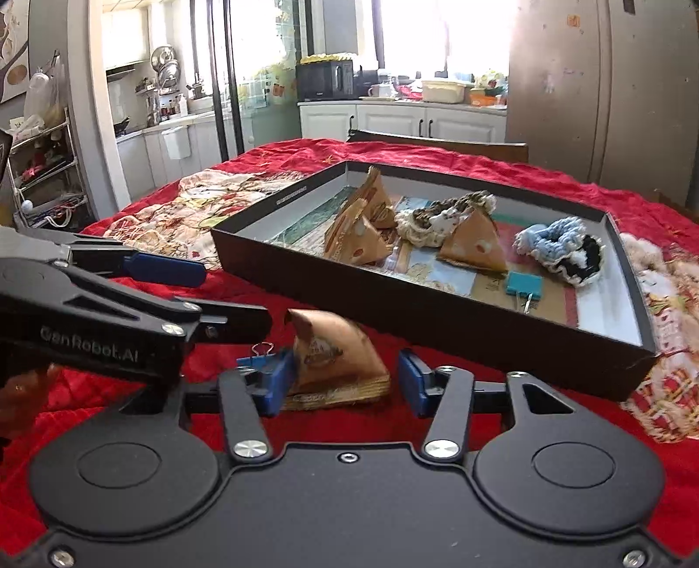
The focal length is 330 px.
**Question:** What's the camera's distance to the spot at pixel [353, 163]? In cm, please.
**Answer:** 39.0 centimetres

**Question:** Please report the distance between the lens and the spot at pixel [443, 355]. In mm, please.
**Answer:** 178 millimetres

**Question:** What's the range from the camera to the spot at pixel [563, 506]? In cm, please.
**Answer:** 3.4 centimetres

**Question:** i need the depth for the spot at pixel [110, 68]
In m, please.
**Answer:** 2.347 metres

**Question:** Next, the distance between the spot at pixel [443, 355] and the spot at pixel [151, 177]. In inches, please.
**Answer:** 155.3 inches

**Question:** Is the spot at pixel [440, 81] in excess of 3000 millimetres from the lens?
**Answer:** No

